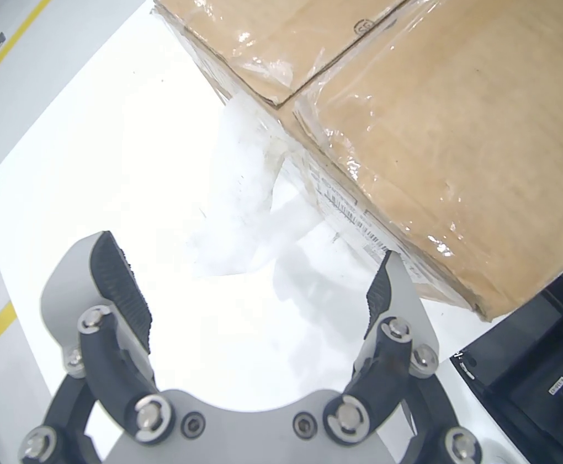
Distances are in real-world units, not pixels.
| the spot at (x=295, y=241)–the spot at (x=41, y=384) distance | 1492 mm. |
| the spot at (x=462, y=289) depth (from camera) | 105 mm. |
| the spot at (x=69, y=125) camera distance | 360 mm. |
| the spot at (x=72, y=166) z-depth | 349 mm. |
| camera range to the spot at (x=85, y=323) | 71 mm. |
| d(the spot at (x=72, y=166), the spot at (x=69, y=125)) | 69 mm. |
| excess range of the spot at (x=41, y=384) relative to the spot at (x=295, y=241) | 730 mm. |
